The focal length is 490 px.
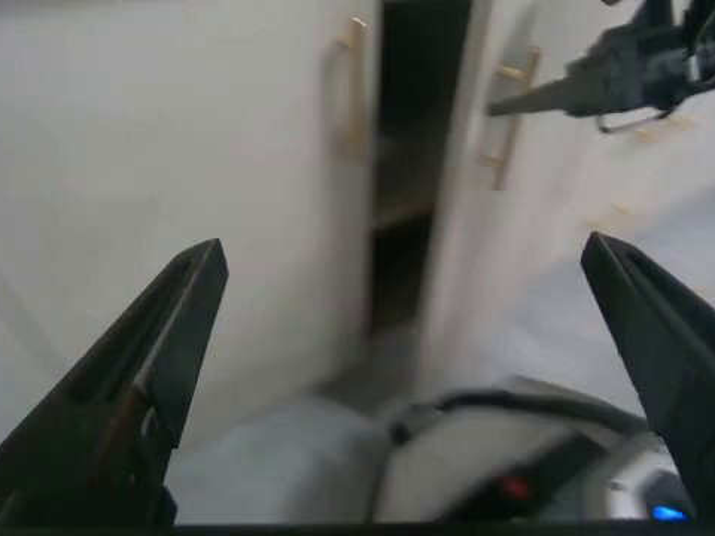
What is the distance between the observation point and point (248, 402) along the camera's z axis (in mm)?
914

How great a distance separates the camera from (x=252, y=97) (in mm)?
540

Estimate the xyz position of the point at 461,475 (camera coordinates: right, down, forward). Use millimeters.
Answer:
(134, 268, 618)

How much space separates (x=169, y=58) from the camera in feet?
1.52

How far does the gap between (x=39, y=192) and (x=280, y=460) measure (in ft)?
1.97

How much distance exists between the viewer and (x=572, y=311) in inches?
43.24

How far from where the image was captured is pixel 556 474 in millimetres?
615

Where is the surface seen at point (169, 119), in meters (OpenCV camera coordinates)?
(-0.193, -0.152, 0.505)

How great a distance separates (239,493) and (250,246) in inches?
17.32

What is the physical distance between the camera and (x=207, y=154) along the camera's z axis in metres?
0.56

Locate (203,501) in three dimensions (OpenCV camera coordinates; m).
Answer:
(-0.258, 0.390, 0.811)

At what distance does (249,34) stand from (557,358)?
2.839 feet

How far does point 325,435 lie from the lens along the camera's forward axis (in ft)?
2.95

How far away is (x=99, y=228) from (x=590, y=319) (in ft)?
3.27

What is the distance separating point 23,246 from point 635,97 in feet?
1.80

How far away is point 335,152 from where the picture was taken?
2.132 feet

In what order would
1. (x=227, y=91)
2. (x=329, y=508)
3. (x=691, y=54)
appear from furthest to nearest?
(x=329, y=508)
(x=227, y=91)
(x=691, y=54)

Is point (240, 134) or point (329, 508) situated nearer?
point (240, 134)

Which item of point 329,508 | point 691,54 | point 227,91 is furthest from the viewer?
point 329,508

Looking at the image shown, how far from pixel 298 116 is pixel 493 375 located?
672 millimetres

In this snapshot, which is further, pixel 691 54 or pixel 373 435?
pixel 373 435

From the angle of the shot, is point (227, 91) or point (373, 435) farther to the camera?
point (373, 435)

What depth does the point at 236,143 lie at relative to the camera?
56.8 centimetres
